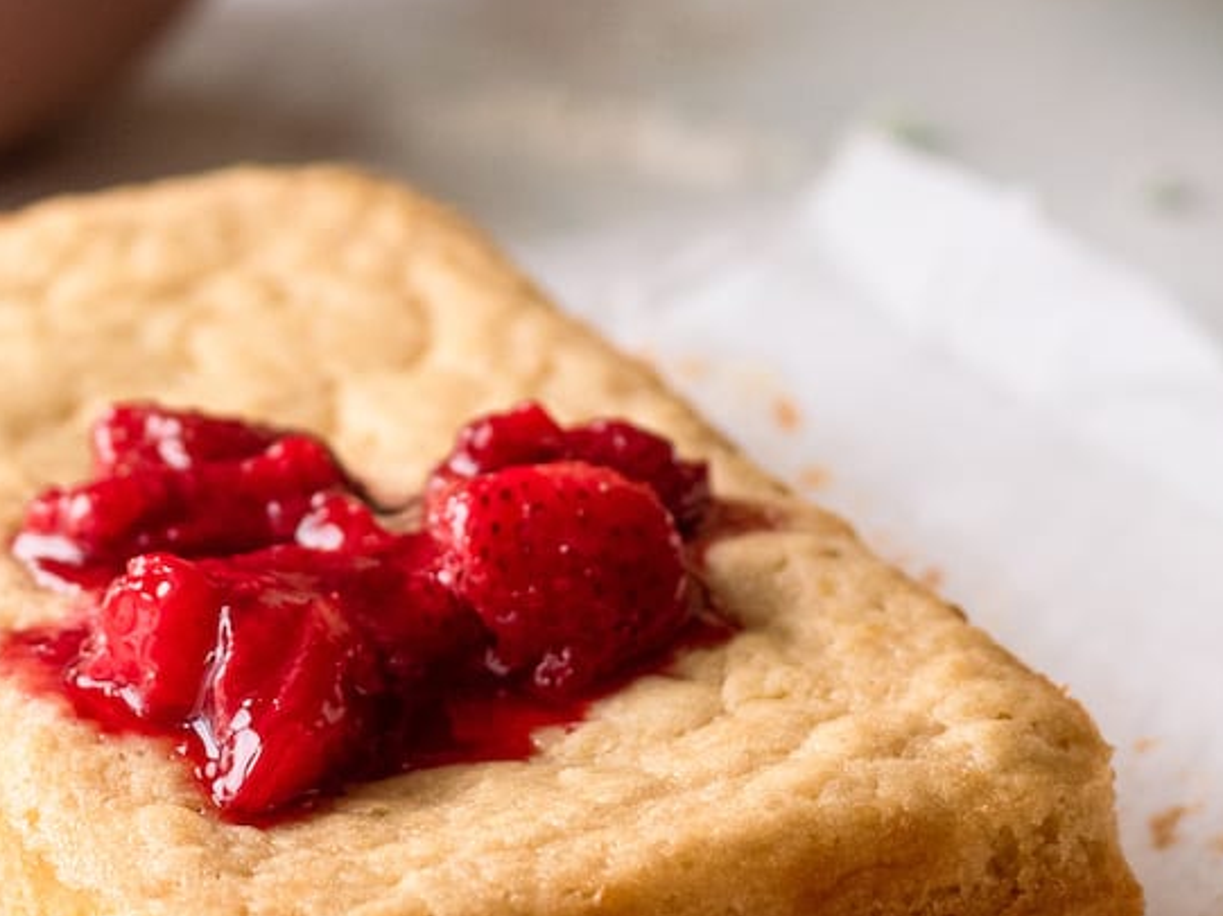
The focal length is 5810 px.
> I'd like the distance from the camera to the golden cake crust.
58.9 cm.
> Is the whole strawberry at pixel (564, 568)'s width under 1 cm?
No.
> How far back from the lens is the whole strawberry at pixel (564, 568)?
63.3 cm.
> Based on this photo, what's the distance between the golden cake crust at pixel (423, 914) and the whole strawberry at pixel (564, 568)?
5.5 cm.
